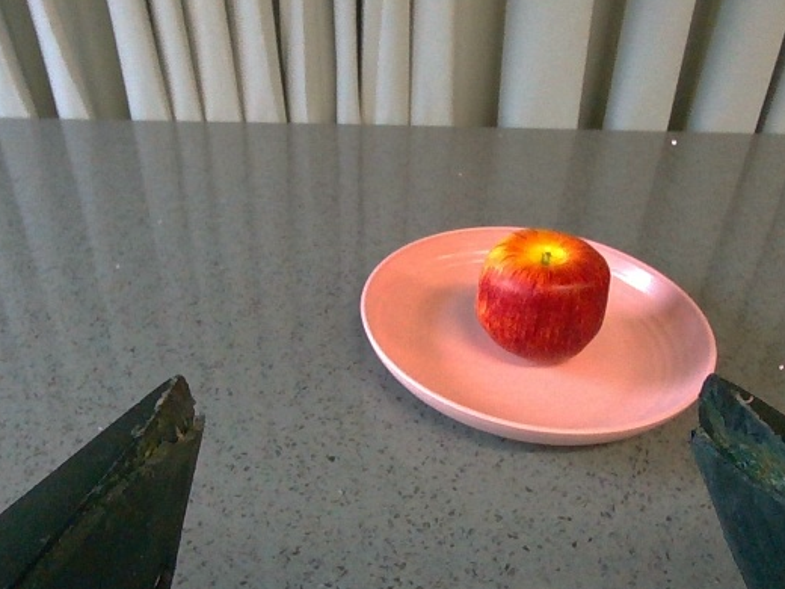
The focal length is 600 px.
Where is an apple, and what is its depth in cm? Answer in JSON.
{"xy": [544, 280], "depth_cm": 30.4}
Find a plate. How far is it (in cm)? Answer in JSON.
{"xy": [645, 366], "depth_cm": 33.4}
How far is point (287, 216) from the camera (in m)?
0.523
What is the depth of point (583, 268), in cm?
30.8
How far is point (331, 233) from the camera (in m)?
0.494
